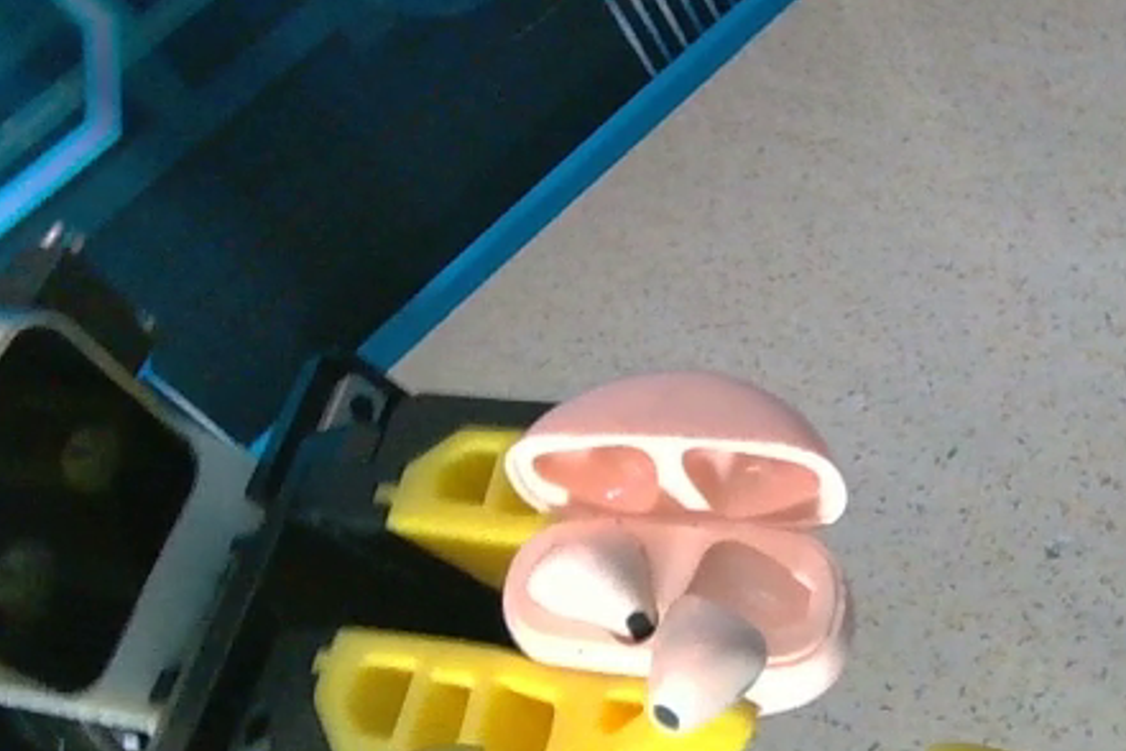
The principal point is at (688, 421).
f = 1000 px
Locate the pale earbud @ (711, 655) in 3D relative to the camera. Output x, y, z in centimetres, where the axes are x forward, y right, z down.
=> (12.3, 0.3, 2.9)
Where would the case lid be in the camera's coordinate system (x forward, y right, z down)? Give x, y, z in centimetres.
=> (13.2, -0.4, 0.3)
